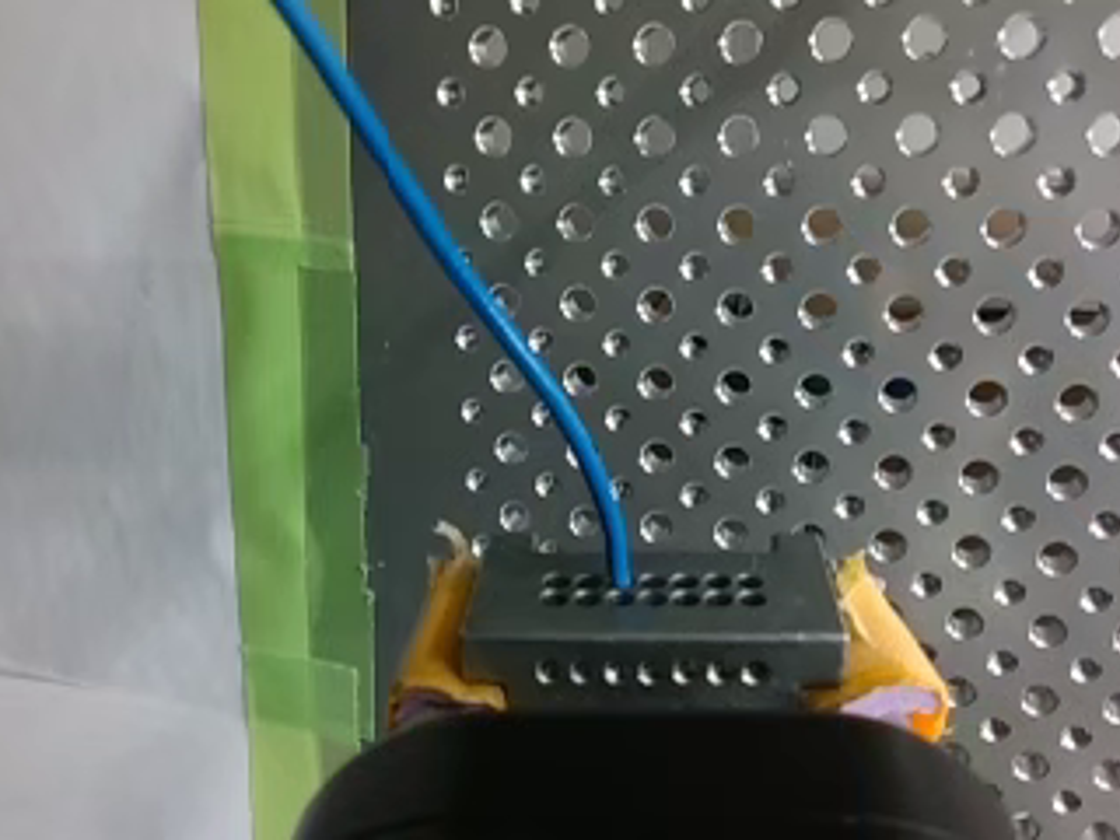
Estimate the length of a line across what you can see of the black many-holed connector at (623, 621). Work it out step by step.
Actual size ≈ 4.0 cm
Endpoints: (470, 620), (841, 624)
Apparent size = √((841 − 470)² + (624 − 620)²) = 371 px
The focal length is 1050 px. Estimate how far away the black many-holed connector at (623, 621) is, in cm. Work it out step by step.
Depth = focal length × actual size ÷ apparent size = 1050 × 4.0 ÷ 371 = 11.3 cm
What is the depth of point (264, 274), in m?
0.282
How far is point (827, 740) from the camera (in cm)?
8.1
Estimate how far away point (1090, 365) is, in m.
0.244
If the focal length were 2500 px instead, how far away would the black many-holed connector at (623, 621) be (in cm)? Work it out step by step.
Depth = focal length × actual size ÷ apparent size = 2500 × 4.0 ÷ 371 = 27.0 cm
